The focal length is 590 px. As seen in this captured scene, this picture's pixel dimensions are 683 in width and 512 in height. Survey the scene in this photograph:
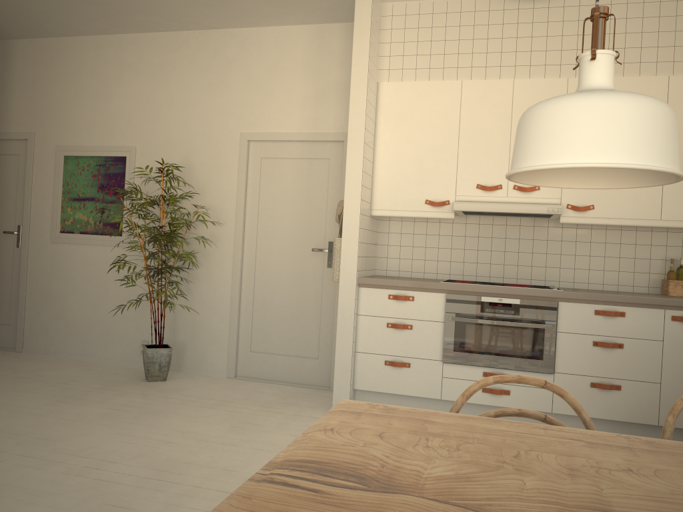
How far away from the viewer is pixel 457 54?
410 centimetres

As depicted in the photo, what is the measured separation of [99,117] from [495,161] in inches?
137

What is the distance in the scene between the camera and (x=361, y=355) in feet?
13.2

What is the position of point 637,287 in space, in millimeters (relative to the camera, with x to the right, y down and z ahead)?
(2036, 243, 4072)

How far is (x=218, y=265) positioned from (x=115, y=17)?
7.15 feet

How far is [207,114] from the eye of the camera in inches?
196

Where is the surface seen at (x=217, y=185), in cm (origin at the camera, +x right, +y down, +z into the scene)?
(-104, -56, 494)

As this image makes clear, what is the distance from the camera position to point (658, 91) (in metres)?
3.75

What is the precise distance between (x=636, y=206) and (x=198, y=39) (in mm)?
3652

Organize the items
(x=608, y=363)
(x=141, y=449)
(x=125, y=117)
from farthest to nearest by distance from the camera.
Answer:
(x=125, y=117) → (x=608, y=363) → (x=141, y=449)

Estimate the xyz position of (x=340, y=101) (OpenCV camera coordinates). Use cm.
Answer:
(-1, -118, 466)

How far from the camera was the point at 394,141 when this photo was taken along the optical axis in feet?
13.8

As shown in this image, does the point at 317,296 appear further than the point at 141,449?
Yes

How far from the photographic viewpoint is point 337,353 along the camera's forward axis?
13.1 ft

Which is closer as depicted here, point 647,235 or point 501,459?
point 501,459

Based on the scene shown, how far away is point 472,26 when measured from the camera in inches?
160

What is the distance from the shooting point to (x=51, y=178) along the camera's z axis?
5.38 m

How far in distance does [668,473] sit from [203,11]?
4535 millimetres

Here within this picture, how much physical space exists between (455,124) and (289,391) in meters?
2.34

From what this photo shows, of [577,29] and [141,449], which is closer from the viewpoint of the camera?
[141,449]

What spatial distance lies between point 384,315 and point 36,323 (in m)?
3.40

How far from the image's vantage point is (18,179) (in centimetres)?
551

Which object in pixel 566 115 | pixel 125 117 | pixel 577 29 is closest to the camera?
pixel 566 115
